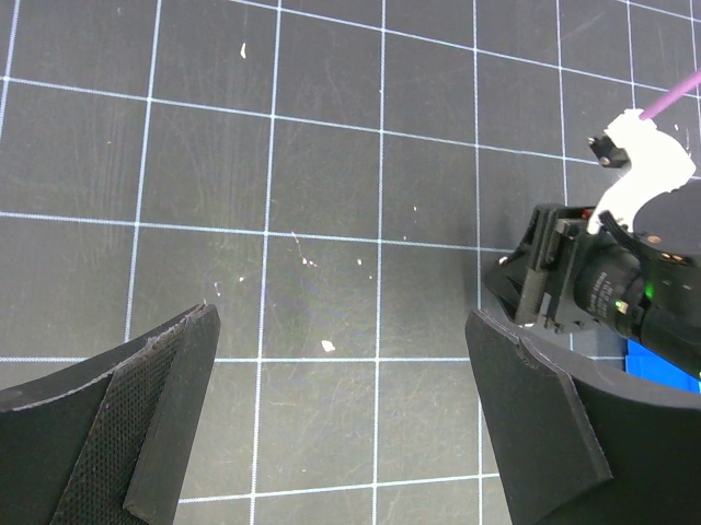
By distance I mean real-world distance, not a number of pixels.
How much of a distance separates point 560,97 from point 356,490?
458mm

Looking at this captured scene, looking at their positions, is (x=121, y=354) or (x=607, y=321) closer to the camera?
(x=121, y=354)

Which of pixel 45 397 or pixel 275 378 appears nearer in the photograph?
pixel 45 397

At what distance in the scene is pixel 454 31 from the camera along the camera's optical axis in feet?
1.476

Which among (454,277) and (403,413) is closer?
(403,413)

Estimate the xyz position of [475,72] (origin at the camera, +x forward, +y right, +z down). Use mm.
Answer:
(451, 131, -203)

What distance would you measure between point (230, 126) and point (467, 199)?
0.771 feet

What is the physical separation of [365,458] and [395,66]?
37.2cm

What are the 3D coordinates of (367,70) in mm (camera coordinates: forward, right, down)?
(417, 15, -189)

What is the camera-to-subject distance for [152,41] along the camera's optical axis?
366 mm

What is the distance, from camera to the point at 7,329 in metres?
0.313

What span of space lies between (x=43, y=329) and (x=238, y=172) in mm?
193

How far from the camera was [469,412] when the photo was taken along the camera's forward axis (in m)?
0.403

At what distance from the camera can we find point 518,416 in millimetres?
108

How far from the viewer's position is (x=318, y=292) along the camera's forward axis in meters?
0.378

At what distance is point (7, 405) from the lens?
6.2 cm

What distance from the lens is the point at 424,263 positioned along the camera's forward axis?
0.409 meters
